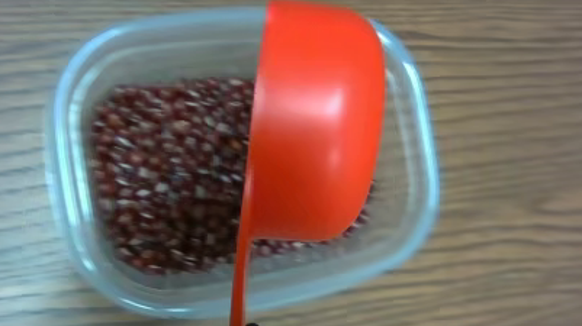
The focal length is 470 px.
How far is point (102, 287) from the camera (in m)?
0.167
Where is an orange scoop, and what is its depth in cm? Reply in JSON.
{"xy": [320, 87], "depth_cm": 9.9}
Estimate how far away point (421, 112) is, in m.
0.208
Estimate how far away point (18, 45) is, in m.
0.232
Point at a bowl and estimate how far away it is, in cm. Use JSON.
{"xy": [158, 49], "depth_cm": 18.6}
